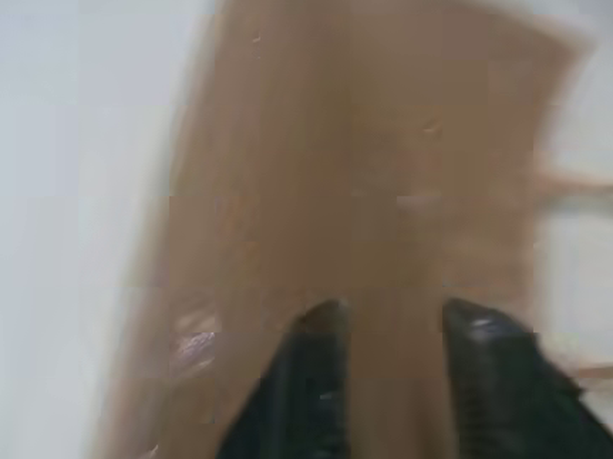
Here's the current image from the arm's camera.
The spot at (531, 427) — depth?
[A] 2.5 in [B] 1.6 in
[A]
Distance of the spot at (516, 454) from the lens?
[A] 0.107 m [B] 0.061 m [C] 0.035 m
[B]
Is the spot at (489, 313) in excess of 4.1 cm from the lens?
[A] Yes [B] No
[A]
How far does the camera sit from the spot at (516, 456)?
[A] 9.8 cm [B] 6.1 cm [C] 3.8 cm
[B]
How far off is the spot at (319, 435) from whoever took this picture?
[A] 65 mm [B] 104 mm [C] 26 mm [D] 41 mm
[A]
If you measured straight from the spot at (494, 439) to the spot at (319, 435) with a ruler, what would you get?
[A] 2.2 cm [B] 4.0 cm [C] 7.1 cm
[A]
